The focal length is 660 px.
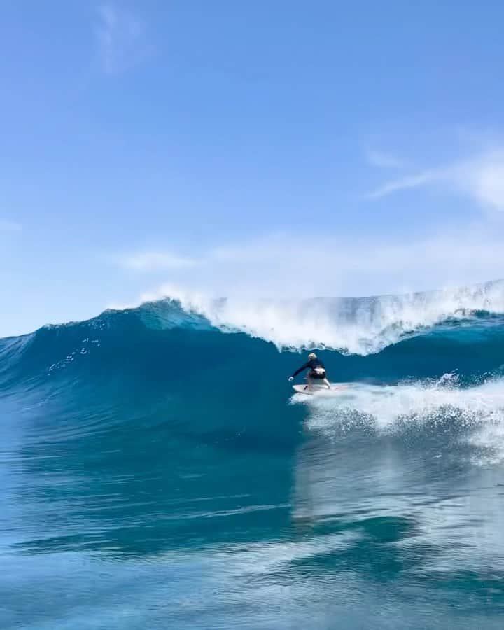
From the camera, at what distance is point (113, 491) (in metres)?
9.99

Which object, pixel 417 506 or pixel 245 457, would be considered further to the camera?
pixel 245 457

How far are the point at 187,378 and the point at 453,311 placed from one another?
10576 millimetres

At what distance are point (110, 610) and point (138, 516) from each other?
123 inches

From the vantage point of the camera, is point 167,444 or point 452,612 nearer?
point 452,612

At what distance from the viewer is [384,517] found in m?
7.68

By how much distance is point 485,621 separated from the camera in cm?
471

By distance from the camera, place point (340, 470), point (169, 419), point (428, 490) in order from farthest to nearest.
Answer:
point (169, 419), point (340, 470), point (428, 490)

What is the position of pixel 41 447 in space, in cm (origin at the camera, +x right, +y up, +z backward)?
(-454, -286, -1430)

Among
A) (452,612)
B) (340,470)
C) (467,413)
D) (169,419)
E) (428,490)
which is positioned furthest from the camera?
(169,419)

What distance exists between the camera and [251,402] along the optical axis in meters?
17.5

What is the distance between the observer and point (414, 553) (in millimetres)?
6336

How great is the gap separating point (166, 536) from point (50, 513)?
2.09 metres

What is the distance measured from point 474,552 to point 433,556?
39cm

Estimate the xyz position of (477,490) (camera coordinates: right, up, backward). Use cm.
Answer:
(295, -229, -866)

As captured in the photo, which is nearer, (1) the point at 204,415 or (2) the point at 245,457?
(2) the point at 245,457

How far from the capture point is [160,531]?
7664 millimetres

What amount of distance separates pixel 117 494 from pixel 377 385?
9.16 m

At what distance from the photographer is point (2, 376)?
86.7 ft

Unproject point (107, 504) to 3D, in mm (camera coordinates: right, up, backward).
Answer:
(-1995, -2613, -9148)

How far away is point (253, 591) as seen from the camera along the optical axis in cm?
555

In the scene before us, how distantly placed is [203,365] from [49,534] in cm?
1464

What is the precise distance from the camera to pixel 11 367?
27422 millimetres
